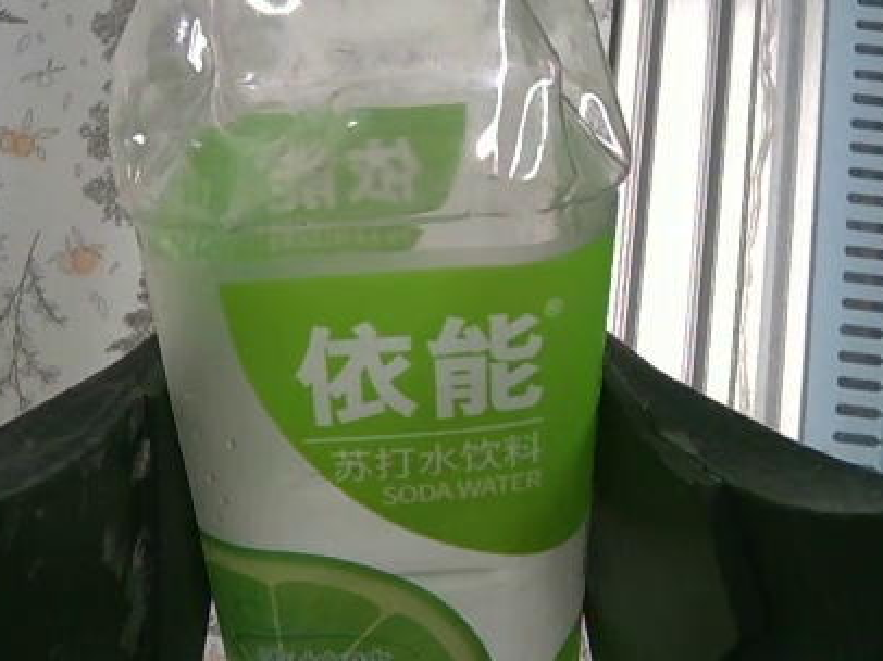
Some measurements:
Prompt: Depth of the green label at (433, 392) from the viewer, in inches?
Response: 3.5 in

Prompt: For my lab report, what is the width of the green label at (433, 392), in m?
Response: 0.036 m

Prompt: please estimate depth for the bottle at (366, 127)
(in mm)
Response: 82 mm

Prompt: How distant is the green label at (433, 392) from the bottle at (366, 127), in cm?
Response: 2.9 cm

